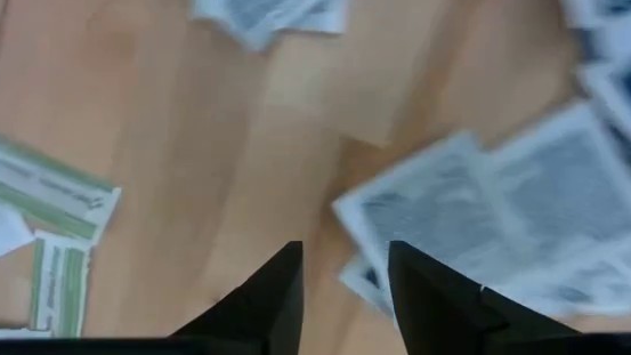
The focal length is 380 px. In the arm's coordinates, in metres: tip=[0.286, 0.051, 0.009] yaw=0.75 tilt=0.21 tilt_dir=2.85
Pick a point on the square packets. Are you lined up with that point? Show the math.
Square packets: pixel (526, 211)
Going straight down, the gripper lands at: (354, 242)
Offset right in the picture ≈ 0.055 m
Offset up in the picture ≈ 0.013 m
Picture right, in the arm's axes = (cos(yaw), sin(yaw)) = (cos(0.75), sin(0.75)) = (0.732, 0.682)
Picture up, in the arm's axes = (-sin(yaw), cos(yaw)) = (-0.682, 0.732)
Move = offset right * picture right + offset up * picture up = 0.055 * (0.732, 0.682) + 0.013 * (-0.682, 0.732) = (0.031, 0.047) m
Target = tip + move = (0.286, 0.051) + (0.031, 0.047) = (0.317, 0.098) m
Distance to move = sqrt(0.031^2 + 0.047^2) = 0.056 m
Lined up (within 0.02 m)? 0.056 >= 0.02, so no
